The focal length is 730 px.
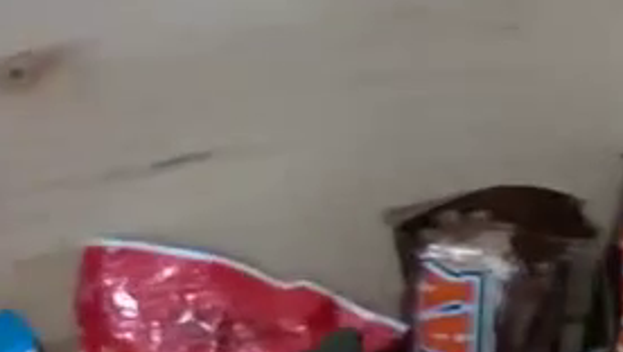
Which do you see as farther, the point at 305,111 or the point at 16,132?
the point at 16,132

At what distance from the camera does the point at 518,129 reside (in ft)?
0.503

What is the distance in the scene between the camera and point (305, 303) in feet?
0.538

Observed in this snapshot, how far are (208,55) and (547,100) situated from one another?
2.95 inches

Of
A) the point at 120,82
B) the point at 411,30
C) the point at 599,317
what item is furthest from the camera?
the point at 120,82

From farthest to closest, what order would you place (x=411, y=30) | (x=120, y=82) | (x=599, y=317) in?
1. (x=120, y=82)
2. (x=411, y=30)
3. (x=599, y=317)

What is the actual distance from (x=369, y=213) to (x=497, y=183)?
0.097ft

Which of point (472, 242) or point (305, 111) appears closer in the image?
point (472, 242)

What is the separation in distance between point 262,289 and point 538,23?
0.272 feet

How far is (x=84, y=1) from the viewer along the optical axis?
18.0 centimetres

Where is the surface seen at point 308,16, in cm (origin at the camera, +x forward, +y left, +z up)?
(16.5, 0.0, 3.4)

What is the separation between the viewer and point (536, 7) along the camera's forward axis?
0.150 metres

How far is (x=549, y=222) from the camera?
13.8 centimetres

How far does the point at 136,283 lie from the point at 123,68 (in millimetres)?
48

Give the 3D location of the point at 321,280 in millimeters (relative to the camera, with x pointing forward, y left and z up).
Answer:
(170, -3, -24)

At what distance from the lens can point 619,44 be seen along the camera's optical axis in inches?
5.72

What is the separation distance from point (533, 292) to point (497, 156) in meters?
0.033

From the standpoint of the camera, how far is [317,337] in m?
0.158

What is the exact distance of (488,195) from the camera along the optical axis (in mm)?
148

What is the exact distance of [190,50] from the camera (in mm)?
173

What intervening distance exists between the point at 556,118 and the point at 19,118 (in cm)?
12.3

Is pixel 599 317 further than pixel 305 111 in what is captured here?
No

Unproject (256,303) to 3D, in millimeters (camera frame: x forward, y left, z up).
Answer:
(164, 12, -28)
